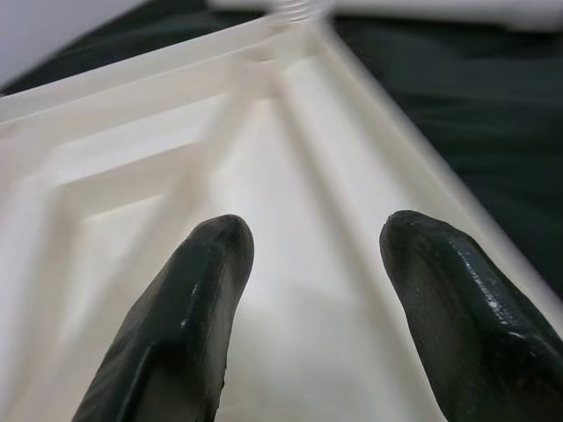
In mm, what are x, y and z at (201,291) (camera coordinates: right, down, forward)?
(-14, 14, 62)

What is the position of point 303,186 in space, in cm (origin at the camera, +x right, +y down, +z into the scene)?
(1.0, -1.3, 18.3)

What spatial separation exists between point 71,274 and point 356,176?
15.0cm

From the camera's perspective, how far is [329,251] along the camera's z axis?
0.15m

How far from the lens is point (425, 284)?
0.241 ft

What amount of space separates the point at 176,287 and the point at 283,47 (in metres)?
0.24

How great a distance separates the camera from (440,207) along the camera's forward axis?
14.6 cm

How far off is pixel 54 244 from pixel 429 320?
194 mm

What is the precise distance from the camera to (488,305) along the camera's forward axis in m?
0.06

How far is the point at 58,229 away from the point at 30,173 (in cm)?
6.0

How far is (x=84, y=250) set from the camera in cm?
18.6

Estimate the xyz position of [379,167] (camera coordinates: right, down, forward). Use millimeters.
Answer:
(47, -21, 173)

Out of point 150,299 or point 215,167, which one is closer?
point 150,299

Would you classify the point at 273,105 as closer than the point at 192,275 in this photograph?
No

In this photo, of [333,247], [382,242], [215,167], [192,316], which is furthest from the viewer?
[215,167]

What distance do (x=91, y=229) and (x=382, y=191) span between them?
15.6 cm

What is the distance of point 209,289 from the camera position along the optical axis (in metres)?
0.06

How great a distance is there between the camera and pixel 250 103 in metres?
0.24

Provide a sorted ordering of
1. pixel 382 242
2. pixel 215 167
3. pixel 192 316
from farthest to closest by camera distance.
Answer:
pixel 215 167
pixel 382 242
pixel 192 316

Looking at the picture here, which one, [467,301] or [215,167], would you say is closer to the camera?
[467,301]

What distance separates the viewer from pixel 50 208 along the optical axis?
0.683 feet

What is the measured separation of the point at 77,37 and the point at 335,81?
34.0 centimetres

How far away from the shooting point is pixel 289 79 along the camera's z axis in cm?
24.2
